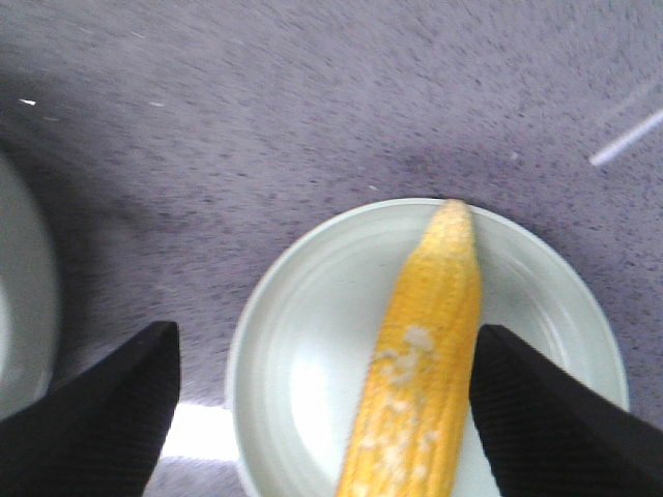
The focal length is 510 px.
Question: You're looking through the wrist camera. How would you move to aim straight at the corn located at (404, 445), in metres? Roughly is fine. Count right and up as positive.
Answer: [+0.03, -0.10]

